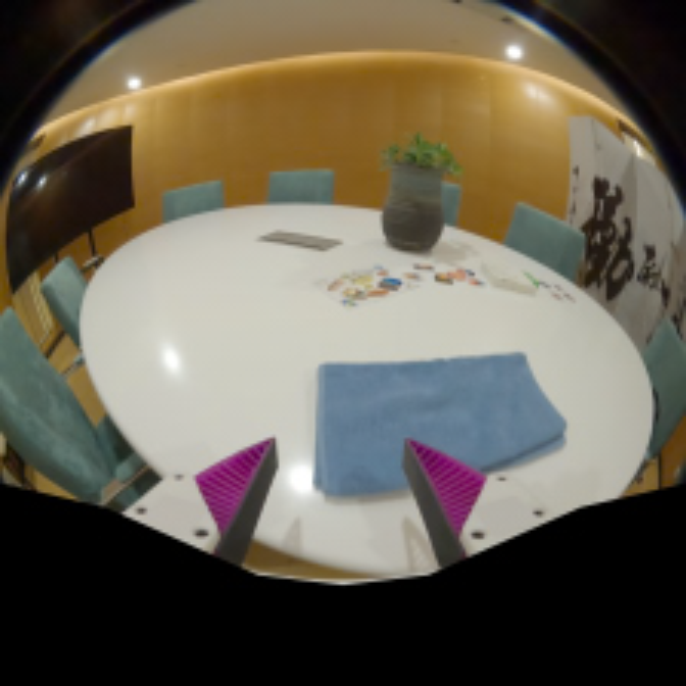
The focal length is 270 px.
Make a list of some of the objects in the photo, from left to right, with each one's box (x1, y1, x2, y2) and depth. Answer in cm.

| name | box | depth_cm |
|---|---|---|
| teal chair | [162, 181, 224, 224] | 156.6 |
| teal chair | [266, 168, 334, 205] | 166.3 |
| blue towel | [315, 352, 567, 496] | 30.6 |
| green potted plant | [380, 132, 462, 251] | 70.0 |
| dark gray vase | [383, 165, 444, 251] | 70.0 |
| teal chair | [441, 181, 462, 227] | 138.5 |
| teal chair | [505, 202, 585, 282] | 101.9 |

